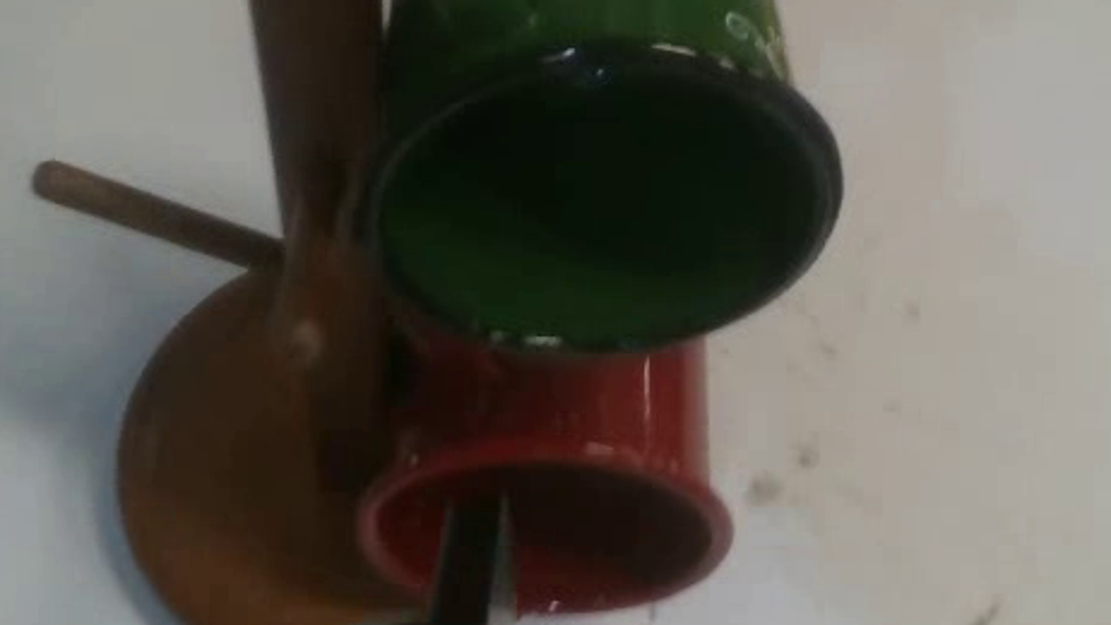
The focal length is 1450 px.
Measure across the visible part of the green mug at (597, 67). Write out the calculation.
Physical size ≈ 7.3 cm
Endpoints: (386, 53), (787, 80)
Size in the image = sqrt((787 - 386)^2 + (80 - 53)^2) = 402 px
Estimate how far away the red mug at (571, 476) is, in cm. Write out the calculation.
Physical size ≈ 7.9 cm
Endpoints: (389, 472), (708, 479)
Size in the image = sqrt((708 - 389)^2 + (479 - 472)^2) = 319 px
Distance = focal length * physical size / size in the image = 1450 * 7.9 / 319 = 35.9 cm
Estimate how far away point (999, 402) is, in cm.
51.8
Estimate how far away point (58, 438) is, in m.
0.47
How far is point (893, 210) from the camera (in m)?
0.55
